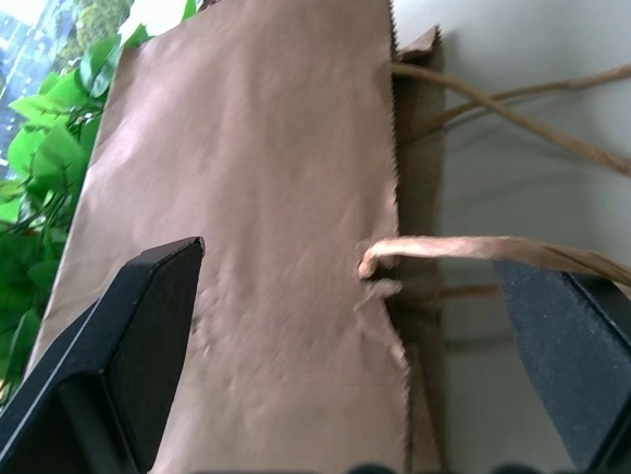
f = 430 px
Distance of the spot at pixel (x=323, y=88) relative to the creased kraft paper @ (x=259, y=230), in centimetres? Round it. 6
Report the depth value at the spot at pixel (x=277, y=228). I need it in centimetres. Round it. 15
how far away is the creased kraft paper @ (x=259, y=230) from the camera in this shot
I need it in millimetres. 151
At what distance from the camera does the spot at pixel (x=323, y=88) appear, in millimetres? 161
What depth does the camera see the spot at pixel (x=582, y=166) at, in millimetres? 135
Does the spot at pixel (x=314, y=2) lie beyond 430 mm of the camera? no
